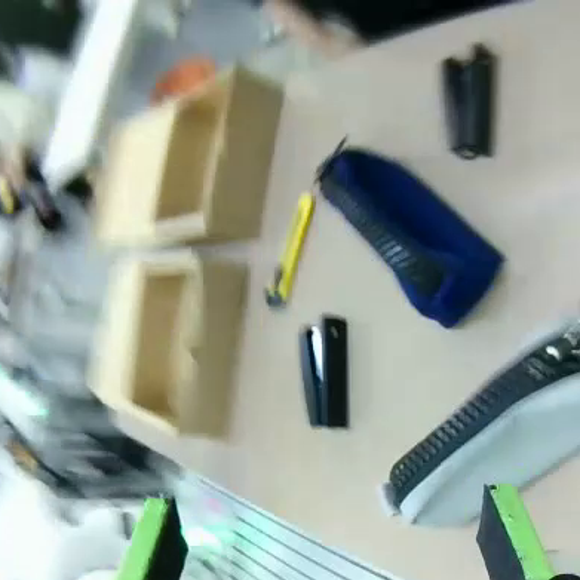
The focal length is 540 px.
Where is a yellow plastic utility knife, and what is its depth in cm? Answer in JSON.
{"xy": [279, 290], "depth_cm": 68.0}
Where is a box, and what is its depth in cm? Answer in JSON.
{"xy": [184, 177], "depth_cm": 85.9}
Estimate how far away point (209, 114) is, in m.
0.839
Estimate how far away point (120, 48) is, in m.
1.635
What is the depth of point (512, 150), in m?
0.444
